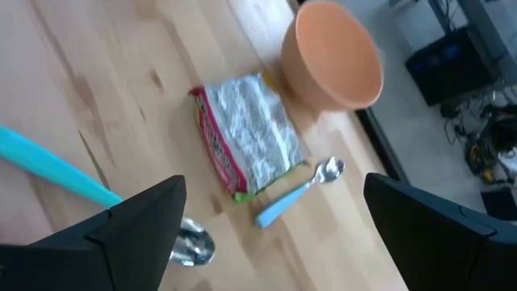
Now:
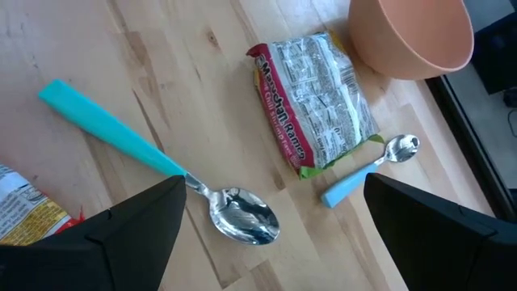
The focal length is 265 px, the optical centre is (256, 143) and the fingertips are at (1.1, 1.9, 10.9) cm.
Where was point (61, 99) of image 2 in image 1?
[7, 146]
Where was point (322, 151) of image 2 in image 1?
[254, 179]
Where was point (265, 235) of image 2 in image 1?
[199, 256]
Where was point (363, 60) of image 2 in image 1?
[295, 94]
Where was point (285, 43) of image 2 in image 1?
[220, 87]
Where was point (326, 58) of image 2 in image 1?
[257, 99]
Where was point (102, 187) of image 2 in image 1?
[47, 224]
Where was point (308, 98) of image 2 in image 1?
[241, 134]
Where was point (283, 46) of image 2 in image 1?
[219, 90]
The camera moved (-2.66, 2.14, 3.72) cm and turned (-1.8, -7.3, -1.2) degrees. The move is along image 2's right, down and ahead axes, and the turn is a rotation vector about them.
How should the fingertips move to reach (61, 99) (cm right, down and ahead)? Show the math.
Same point in image 1: (7, 146)
Lens distortion: small
Without the rotation = (7, 146) rotated by (1.8, 7.3, 1.2) degrees = (64, 133)
Shift in y = 133 - 99 = 34 px
Pixels from centre = 133 - 143 = -10 px
Depth = (focal length * move down - pixels from centre * move ahead) / shift = (265 * 2.14 - (-10) * 3.72) / 34 = (567.1 - (-37.2)) / 34 = 604.3 / 34 = 17.8 cm
Right of the camera ~ -13.3 cm
Down from the camera ~ -3.0 cm
From the fingertips = (right, down, depth) - fingertips = (-13.3, -3.0, 17.8) - (1.1, 1.9, 10.9) = (-14.4, -4.9, 6.9) cm
Between the fingers? no
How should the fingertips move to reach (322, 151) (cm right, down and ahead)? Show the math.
Same point in image 1: (254, 179)
Lens distortion: small
Without the rotation = (254, 179) rotated by (1.8, 7.3, 1.2) degrees = (287, 171)
Shift in x = 287 - 322 = -35 px
Pixels from centre = 287 - 256 = 31 px
Depth = (focal length * move right - pixels from centre * move ahead) / shift = (265 * (-2.66) - 31 * 3.72) / (-35) = (-704.9 - 115.32) / (-35) = -820.22 / (-35) = 23.4 cm
Right of the camera = (x - centre x) * depth / focal length = (322 - 256) * 23.4 / 265 = 5.8 cm
Down from the camera = (y - centre y) * depth / focal length = (151 - 143) * 23.4 / 265 = 0.7 cm
From the fingertips = (right, down, depth) - fingertips = (5.8, 0.7, 23.4) - (1.1, 1.9, 10.9) = (4.7, -1.2, 12.5) cm
Between the fingers? no
